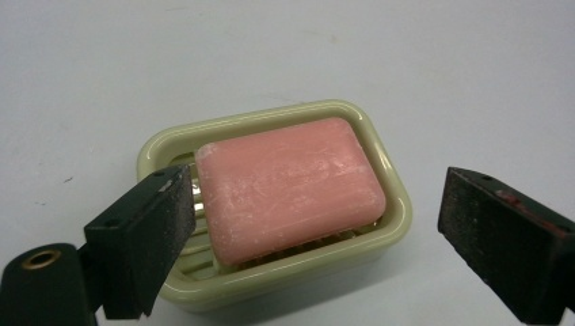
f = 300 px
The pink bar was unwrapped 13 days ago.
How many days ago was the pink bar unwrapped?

The pink bar was unwrapped 13 days ago.

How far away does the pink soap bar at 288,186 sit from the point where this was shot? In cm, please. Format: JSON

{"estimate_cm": 12.4}

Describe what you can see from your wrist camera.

A pink bar of soap rests at a slight angle in a pale green, slatted dish with rounded corners. The dish sits on a plain, light-coloured surface, with dark gripper fingers to the left and right of it.

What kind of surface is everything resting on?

A plain, whitish-grey flat surface

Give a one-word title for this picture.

Soap

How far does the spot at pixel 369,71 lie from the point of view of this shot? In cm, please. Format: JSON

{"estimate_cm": 22.4}

